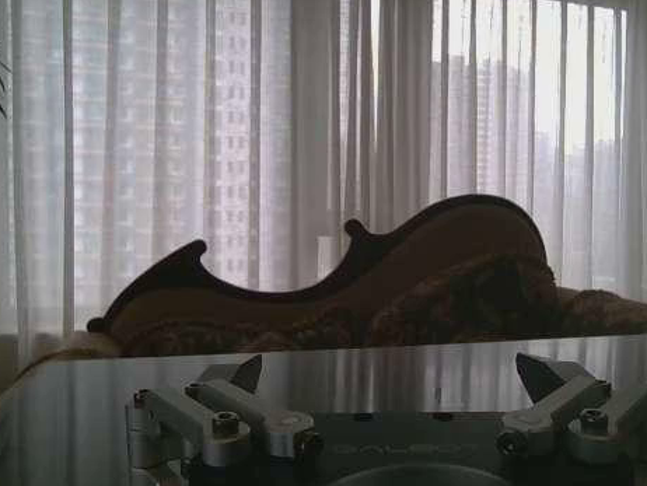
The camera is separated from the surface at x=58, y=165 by 2.37 m.
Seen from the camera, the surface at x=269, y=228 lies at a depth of 2.55 m.
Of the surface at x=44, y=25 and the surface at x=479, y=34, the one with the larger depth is the surface at x=479, y=34.
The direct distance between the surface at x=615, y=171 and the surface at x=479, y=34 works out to 1.07 m.
